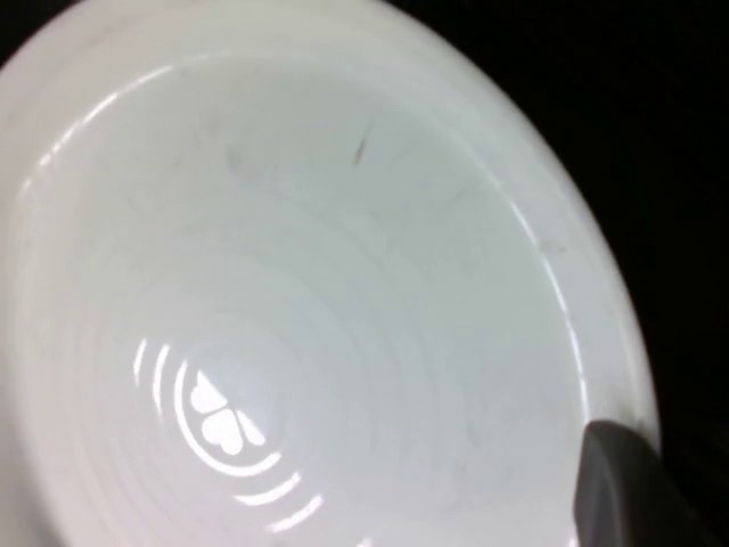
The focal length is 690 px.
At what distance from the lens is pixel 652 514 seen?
84 millimetres

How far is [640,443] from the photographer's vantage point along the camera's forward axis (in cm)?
10.4

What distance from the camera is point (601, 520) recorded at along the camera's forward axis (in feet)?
0.338

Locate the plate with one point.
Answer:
[320,286]

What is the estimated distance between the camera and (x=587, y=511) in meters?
0.112

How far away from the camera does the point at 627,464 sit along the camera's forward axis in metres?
0.097

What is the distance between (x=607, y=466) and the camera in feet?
0.331
